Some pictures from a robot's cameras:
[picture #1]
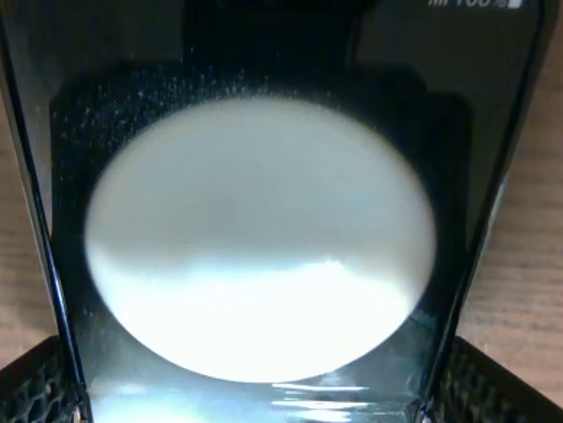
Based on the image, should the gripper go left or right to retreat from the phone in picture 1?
left

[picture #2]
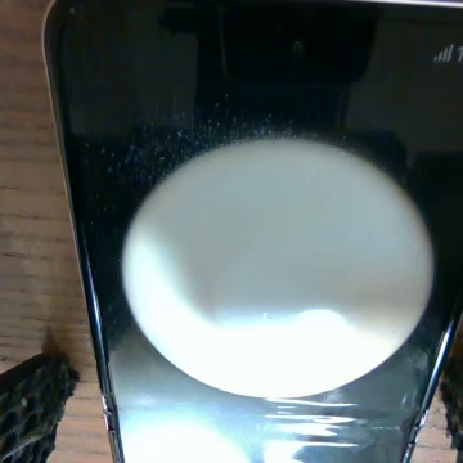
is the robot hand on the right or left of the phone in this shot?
left

